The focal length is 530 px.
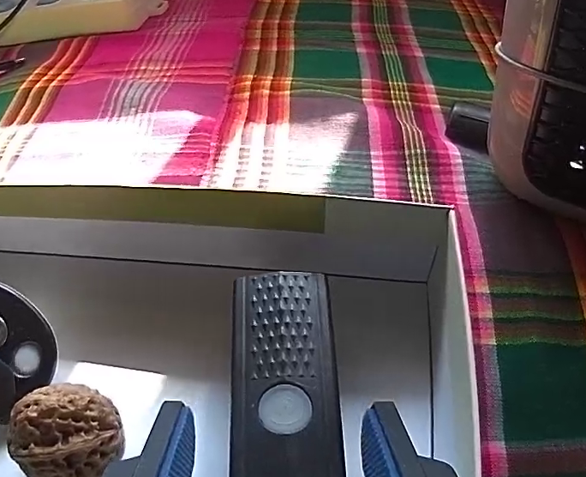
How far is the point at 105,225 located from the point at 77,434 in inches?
2.96

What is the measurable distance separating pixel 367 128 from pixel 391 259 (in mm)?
88

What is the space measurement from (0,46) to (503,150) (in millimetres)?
345

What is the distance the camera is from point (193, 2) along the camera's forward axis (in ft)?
1.16

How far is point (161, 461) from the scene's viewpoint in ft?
0.30

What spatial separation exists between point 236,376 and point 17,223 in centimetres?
10.4

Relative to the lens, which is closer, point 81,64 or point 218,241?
point 218,241

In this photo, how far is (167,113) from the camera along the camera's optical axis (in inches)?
9.65

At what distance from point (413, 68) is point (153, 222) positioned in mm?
185

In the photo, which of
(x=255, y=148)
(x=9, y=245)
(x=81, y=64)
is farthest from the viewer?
(x=81, y=64)

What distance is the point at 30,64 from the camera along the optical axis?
0.30 m

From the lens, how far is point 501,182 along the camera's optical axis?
0.20 metres

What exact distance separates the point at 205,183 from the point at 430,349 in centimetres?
11.1

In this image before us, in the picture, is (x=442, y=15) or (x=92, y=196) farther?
(x=442, y=15)

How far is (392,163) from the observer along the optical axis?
0.22 meters

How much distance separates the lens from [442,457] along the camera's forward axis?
122 millimetres

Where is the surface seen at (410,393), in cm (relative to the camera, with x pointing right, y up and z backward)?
(3.4, -4.4, -14.5)

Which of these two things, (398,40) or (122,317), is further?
(398,40)

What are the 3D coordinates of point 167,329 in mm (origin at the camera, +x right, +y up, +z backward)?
(-40, -28, -161)

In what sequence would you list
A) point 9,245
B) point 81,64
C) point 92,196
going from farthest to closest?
point 81,64
point 9,245
point 92,196

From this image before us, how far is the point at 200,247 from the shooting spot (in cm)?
17.1

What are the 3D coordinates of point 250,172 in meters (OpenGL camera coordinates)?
(-0.017, 0.027, -0.216)

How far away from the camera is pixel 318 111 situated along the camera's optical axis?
242 millimetres
